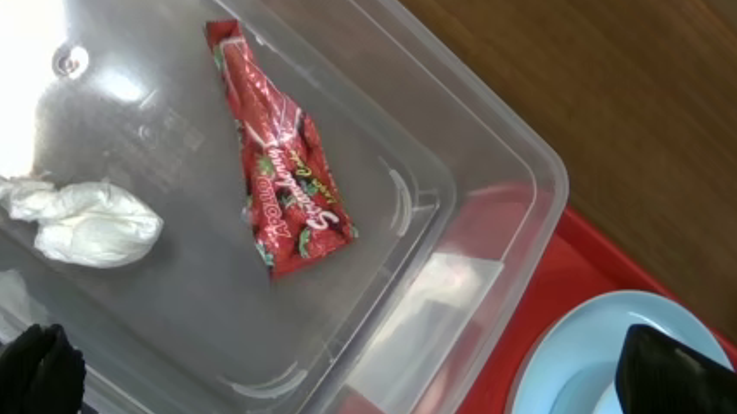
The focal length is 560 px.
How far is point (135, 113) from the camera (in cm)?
29.1
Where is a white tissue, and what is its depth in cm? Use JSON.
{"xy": [97, 224], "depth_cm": 24.6}
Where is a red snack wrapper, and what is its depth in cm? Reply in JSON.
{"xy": [301, 222], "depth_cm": 29.6}
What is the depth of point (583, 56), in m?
0.402
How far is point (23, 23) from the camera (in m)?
0.282
